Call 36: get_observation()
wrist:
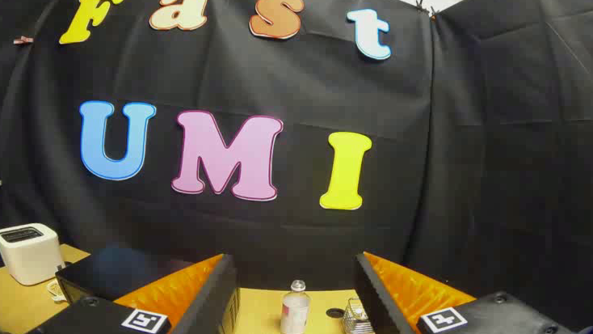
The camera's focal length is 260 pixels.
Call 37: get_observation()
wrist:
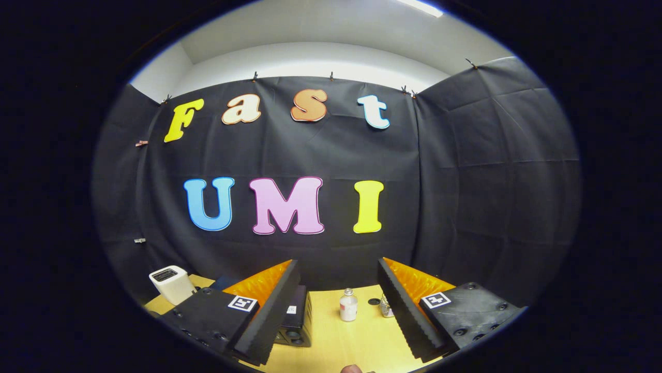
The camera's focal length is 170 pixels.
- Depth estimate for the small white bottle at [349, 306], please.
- 43.7 centimetres
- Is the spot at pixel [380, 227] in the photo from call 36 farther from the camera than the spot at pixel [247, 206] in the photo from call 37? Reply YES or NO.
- YES
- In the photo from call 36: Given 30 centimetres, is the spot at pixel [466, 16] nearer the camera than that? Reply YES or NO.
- NO
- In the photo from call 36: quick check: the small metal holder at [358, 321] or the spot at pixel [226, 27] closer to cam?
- the small metal holder at [358, 321]
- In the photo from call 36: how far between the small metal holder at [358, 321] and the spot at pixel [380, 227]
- 50.1 centimetres
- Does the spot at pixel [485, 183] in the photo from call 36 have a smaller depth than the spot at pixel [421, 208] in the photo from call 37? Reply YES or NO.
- YES
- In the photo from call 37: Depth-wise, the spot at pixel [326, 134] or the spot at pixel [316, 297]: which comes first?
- the spot at pixel [316, 297]
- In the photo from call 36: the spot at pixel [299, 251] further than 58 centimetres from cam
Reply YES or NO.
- YES
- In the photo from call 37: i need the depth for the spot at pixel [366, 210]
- 88.4 centimetres
